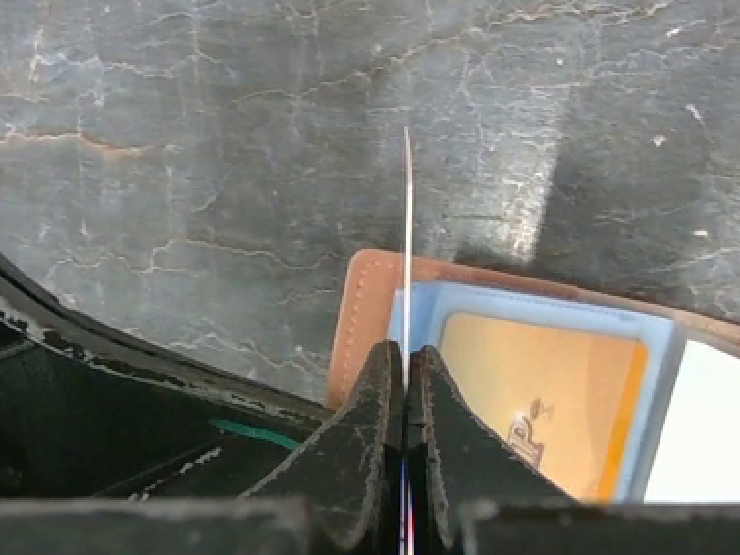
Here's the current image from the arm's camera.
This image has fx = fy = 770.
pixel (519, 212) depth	0.210 meters
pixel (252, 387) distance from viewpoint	0.178 meters
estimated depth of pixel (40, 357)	0.152 meters
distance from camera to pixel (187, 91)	0.259 meters
